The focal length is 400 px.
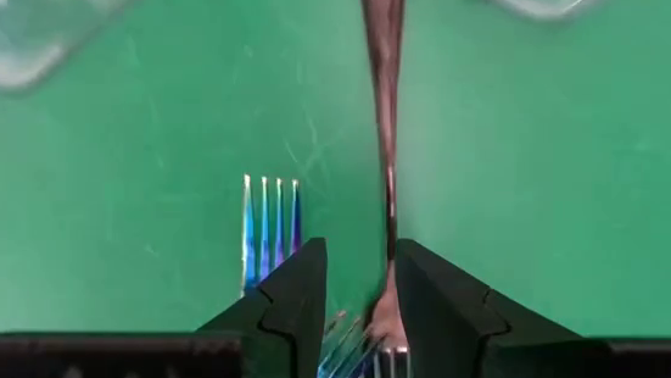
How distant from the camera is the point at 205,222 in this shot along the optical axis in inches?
7.15

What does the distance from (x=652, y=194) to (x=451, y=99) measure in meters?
0.101

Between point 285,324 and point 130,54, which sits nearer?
point 285,324

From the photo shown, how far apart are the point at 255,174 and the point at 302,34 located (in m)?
0.069

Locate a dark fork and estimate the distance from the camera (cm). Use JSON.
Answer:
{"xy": [386, 112], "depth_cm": 18.1}

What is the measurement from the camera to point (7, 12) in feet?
0.581

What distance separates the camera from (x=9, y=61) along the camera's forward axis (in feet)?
0.583

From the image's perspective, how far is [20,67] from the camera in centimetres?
17.8

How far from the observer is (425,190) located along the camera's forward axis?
183 mm

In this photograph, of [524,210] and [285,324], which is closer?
[285,324]

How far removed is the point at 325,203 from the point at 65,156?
0.124 metres

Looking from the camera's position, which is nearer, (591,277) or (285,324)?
(285,324)

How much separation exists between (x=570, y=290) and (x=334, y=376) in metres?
0.115

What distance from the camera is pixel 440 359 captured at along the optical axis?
0.249 ft

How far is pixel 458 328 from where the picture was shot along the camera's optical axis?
0.218 feet

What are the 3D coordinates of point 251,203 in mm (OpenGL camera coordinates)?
(-39, -6, -179)

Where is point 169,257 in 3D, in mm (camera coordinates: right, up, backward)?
(-77, -32, -181)

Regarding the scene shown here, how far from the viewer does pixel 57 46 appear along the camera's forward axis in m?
0.179
